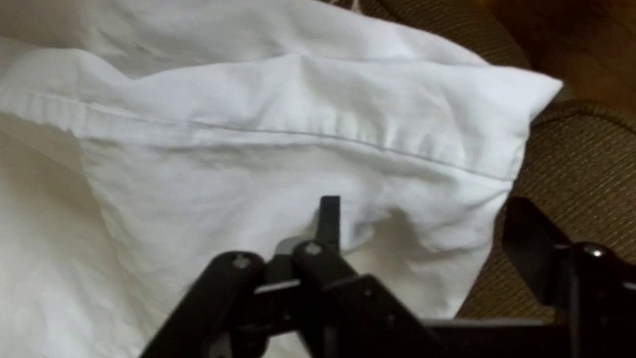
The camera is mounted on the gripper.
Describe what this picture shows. A white cloth with a stitched hem lies over a brown textured surface, with black gripper parts in the foreground.
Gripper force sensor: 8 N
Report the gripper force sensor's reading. The gripper force sensor reads 8 N.
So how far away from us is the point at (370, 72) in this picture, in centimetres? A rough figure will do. 15 cm
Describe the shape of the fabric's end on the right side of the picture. It comes to a pointed corner at the upper right.
